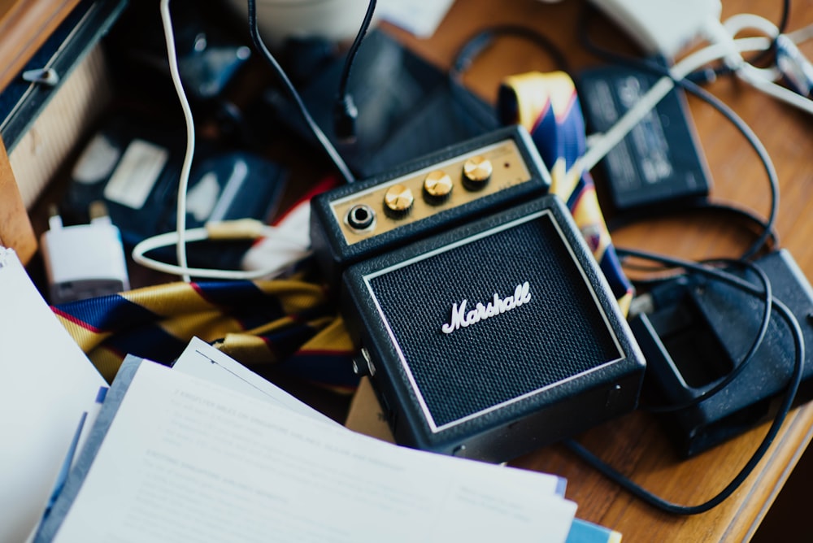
Let me know the depth of the black electronic device near (477, 305). Round it.
Approximately 53 cm

Estimate the distance that separates the spot at (17, 11) and the black electronic device near (477, 305). Round it.
Approximately 22 cm

Estimate depth: the black power adapter near (647, 145). Round it.
Approximately 64 cm

What's the depth of the white power adapter near (84, 258) in this frame? Round it.
Approximately 57 cm

Estimate the distance from the camera to the spot at (363, 220). Round it.
Approximately 54 cm

